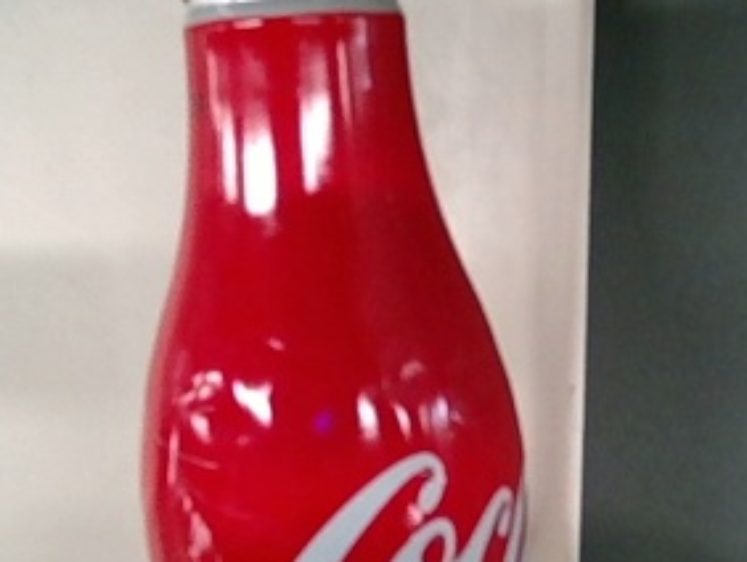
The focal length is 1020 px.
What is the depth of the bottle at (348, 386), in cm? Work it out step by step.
Real size ~ 4.2 cm
Opposite edges: (148, 393), (506, 381)
Size in the image = sqrt((506 - 148)**2 + (393 - 381)**2) = 358 px
Depth = focal length * real size / size in the image = 1020 * 4.2 / 358 = 12.0 cm
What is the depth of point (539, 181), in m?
0.20
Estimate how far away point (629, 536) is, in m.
0.21
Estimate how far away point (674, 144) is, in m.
0.20
